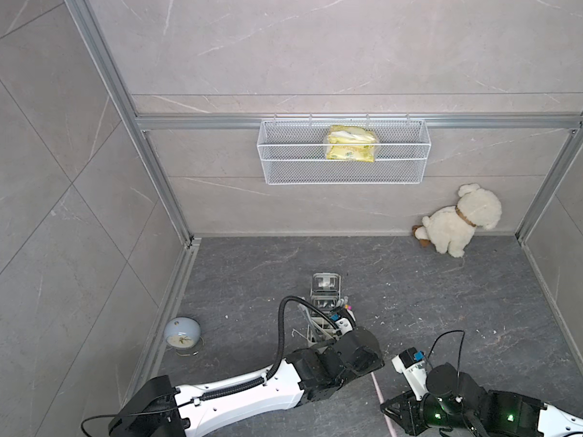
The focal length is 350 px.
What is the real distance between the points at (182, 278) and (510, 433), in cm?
101.0
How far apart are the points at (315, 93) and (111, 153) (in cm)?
52.9
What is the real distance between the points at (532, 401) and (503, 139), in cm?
74.7
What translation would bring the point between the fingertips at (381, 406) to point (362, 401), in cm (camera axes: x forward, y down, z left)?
14.6, 4.4, 2.9
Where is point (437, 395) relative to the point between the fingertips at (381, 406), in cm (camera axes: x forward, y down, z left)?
-17.1, -8.6, -6.6
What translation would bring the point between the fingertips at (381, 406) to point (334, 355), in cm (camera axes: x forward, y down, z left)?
-12.7, -13.8, 9.6
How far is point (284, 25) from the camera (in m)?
0.776
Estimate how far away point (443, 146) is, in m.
1.003
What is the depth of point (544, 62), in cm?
84.6
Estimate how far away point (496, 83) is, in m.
0.876
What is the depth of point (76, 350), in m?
0.771
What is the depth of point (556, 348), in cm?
96.9
